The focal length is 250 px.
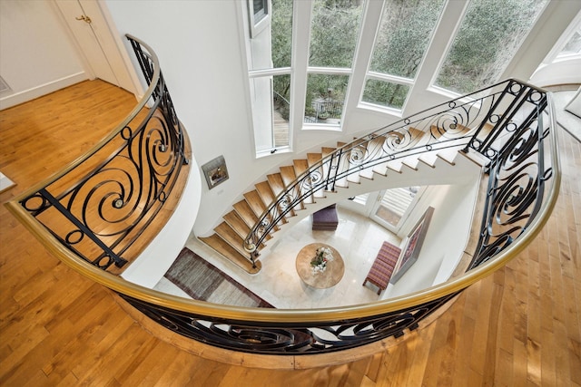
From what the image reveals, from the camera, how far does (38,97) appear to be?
3627 mm

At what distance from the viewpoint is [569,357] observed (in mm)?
1554

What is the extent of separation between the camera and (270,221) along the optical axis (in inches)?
219

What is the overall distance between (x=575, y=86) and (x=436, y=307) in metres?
6.31

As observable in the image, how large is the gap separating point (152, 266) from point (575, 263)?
3.51 meters

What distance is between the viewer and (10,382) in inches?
58.6

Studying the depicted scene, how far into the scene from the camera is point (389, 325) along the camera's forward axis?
1483 mm

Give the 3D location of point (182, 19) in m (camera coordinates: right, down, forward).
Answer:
(-1.42, -2.30, 3.34)

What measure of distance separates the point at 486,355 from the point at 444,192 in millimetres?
3378

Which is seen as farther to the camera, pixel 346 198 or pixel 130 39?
pixel 346 198

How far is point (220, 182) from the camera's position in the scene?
5.34 metres

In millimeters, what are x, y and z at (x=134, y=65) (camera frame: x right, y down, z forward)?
(-1902, -1564, 3086)

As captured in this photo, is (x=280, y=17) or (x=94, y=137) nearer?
(x=94, y=137)

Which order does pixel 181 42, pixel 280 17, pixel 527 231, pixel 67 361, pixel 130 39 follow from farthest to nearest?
pixel 280 17, pixel 181 42, pixel 130 39, pixel 67 361, pixel 527 231

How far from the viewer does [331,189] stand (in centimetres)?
473

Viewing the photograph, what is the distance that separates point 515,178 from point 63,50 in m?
5.53

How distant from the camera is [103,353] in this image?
5.21 ft

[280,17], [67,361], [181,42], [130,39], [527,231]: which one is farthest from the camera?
[280,17]

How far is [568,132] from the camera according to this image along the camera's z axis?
365 cm

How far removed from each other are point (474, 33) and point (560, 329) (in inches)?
168

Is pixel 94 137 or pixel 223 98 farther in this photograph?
pixel 223 98

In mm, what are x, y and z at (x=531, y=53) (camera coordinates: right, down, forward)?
(3457, -2005, 3623)

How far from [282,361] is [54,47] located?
15.9ft
